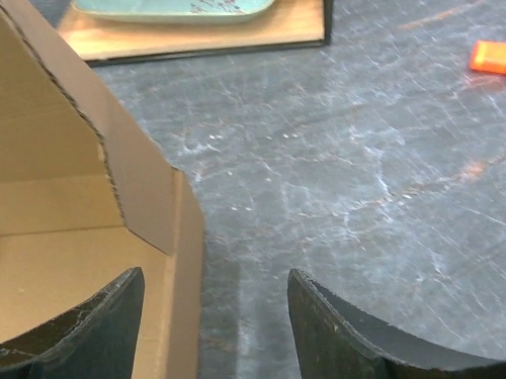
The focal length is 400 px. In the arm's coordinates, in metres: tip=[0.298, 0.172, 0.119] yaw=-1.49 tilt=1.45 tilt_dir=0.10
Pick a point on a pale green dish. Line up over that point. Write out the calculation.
Pale green dish: pixel (124, 0)
Spot straight below the gripper: (251, 353)
Error right in the picture ≈ -0.106 m
Error up in the picture ≈ 0.355 m
Picture right, in the arm's axes = (cos(yaw), sin(yaw)) = (cos(-1.49), sin(-1.49)) = (0.081, -0.997)
Picture up, in the arm's axes = (-sin(yaw), cos(yaw)) = (0.997, 0.081)
Move = error right * picture right + error up * picture up = -0.106 * (0.081, -0.997) + 0.355 * (0.997, 0.081) = (0.345, 0.134) m
Goal = tip + move = (0.298, 0.172) + (0.345, 0.134) = (0.643, 0.306) m
Length of the move = sqrt(0.345^2 + 0.134^2) = 0.370 m
Lined up before moving (within 0.02 m)? 0.370 >= 0.02, so no
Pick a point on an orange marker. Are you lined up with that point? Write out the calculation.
Orange marker: pixel (496, 58)
Spot straight below the gripper: (251, 353)
Error right in the picture ≈ 0.204 m
Error up in the picture ≈ 0.205 m
Picture right, in the arm's axes = (cos(yaw), sin(yaw)) = (cos(-1.49), sin(-1.49)) = (0.081, -0.997)
Picture up, in the arm's axes = (-sin(yaw), cos(yaw)) = (0.997, 0.081)
Move = error right * picture right + error up * picture up = 0.204 * (0.081, -0.997) + 0.205 * (0.997, 0.081) = (0.221, -0.187) m
Goal = tip + move = (0.298, 0.172) + (0.221, -0.187) = (0.519, -0.015) m
Length of the move = sqrt(0.221^2 + (-0.187)^2) = 0.289 m
Lined up (within 0.02 m)? 0.289 >= 0.02, so no
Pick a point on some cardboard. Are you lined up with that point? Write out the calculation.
Cardboard: pixel (36, 192)
Spot straight below the gripper: (251, 353)
Error right in the picture ≈ -0.127 m
Error up in the picture ≈ 0.094 m
Picture right, in the arm's axes = (cos(yaw), sin(yaw)) = (cos(-1.49), sin(-1.49)) = (0.081, -0.997)
Picture up, in the arm's axes = (-sin(yaw), cos(yaw)) = (0.997, 0.081)
Move = error right * picture right + error up * picture up = -0.127 * (0.081, -0.997) + 0.094 * (0.997, 0.081) = (0.083, 0.134) m
Goal = tip + move = (0.298, 0.172) + (0.083, 0.134) = (0.381, 0.306) m
Length of the move = sqrt(0.083^2 + 0.134^2) = 0.158 m
Lined up (within 0.02 m)? 0.158 >= 0.02, so no
